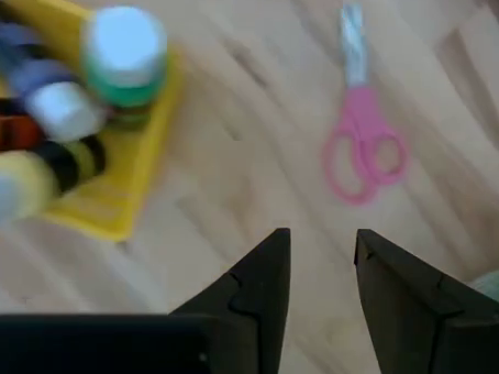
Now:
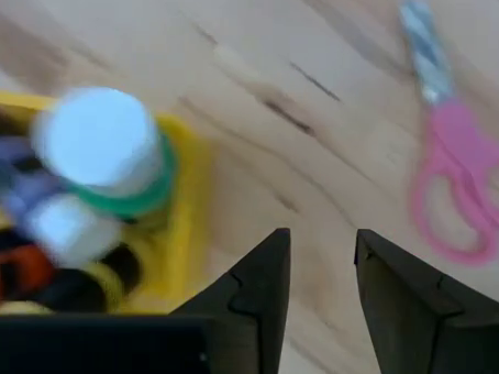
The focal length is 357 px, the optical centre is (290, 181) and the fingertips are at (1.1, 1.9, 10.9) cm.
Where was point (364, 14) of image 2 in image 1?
[318, 8]
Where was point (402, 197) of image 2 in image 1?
[318, 149]
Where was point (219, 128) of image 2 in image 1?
[195, 64]
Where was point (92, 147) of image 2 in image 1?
[127, 44]
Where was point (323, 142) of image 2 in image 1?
[271, 94]
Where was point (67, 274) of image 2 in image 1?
[52, 145]
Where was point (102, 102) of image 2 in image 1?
[138, 17]
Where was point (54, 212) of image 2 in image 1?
[53, 94]
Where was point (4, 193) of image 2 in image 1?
[10, 69]
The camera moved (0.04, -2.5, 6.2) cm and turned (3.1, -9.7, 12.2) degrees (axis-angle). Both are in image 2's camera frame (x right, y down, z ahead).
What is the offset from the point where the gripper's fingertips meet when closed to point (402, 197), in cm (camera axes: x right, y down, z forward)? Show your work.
In image 1: (318, 149)
Lens distortion: small
Without the rotation = (318, 149) rotated by (-3.1, 9.7, -12.2) degrees = (374, 156)
Disparity in y = 156 − 197 = -41 px
Pixels from centre = 156 − 181 = -25 px
Depth = (focal length × move down − pixels from centre × move ahead) ÷ disparity = (357 × (-2.5) − (-25) × 6.2) ÷ (-41) = (-892.5 − (-155)) ÷ (-41) = -737.5 ÷ (-41) = 18.0 cm
Right of the camera = (x − centre x) × depth ÷ focal length = (402 − 290) × 18.0 ÷ 357 = 5.6 cm
Down from the camera = (y − centre y) × depth ÷ focal length = (197 − 181) × 18.0 ÷ 357 = 0.8 cm
From the fingertips = (right, down, depth) − fingertips = (5.6, 0.8, 18.0) − (1.1, 1.9, 10.9) = (4.5, -1.1, 7.1) cm
Would closing now pinch that exact spot? no
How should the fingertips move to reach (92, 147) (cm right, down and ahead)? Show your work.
In image 1: (127, 44)
Lens distortion: small
Without the rotation = (127, 44) rotated by (-3.1, 9.7, -12.2) degrees = (176, 102)
Disparity in x = 176 − 92 = 84 px
Pixels from centre = 176 − 290 = -114 px
Depth = (focal length × move right − pixels from centre × move ahead) ÷ disparity = (357 × 0.04 − (-114) × 6.2) ÷ 84 = (14.28 − (-706.8)) ÷ 84 = 721.08 ÷ 84 = 8.6 cm
Right of the camera = (x − centre x) × depth ÷ focal length = (92 − 290) × 8.6 ÷ 357 = -4.8 cm
Down from the camera = (y − centre y) × depth ÷ focal length = (147 − 181) × 8.6 ÷ 357 = -0.8 cm
From the fingertips = (right, down, depth) − fingertips = (-4.8, -0.8, 8.6) − (1.1, 1.9, 10.9) = (-5.9, -2.7, -2.3) cm
Would closing now pinch that exact spot? no
